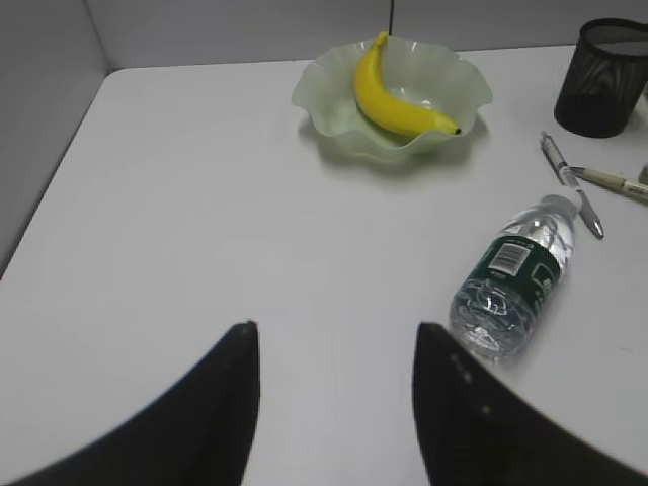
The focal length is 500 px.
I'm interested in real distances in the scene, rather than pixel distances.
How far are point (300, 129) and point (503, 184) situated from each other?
237 mm

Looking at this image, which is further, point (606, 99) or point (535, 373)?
point (606, 99)

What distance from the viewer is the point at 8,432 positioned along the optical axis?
0.355 m

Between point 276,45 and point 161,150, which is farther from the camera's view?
point 276,45

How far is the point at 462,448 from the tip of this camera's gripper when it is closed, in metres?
0.042

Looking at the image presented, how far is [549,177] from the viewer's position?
0.514 metres

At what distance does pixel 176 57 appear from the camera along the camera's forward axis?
2.271 feet

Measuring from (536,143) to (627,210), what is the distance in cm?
12.0

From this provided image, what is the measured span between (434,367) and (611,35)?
57.1 cm

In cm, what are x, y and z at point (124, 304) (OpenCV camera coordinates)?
(-17.0, 6.8, 42.6)

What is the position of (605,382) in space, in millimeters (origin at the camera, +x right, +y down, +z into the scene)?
(203, 114, 363)

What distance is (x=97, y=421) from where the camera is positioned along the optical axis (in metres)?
0.357

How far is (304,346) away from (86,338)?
0.177 metres

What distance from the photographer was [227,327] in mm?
406

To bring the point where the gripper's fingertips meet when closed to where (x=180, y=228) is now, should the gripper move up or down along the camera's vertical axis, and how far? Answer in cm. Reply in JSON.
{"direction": "up", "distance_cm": 3.2}

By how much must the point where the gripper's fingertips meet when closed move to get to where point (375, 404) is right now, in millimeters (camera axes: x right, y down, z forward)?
(34, 93, 237)

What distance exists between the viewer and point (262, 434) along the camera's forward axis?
0.346 metres

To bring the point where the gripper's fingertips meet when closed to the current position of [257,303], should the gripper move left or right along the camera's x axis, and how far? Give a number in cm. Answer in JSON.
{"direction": "left", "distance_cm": 5.9}

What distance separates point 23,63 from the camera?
0.510m

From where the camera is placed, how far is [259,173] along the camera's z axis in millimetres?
536

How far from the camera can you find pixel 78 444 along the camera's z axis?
0.347m

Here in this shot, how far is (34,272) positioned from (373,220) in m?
0.314

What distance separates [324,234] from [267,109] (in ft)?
0.735

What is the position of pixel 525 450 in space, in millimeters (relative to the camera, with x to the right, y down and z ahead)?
(28, 31, 69)

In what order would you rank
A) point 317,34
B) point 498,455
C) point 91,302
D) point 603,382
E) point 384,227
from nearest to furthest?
point 498,455, point 603,382, point 91,302, point 384,227, point 317,34

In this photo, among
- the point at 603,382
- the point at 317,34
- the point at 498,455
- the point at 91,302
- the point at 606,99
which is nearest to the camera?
the point at 498,455

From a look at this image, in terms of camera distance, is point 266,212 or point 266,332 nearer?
point 266,332
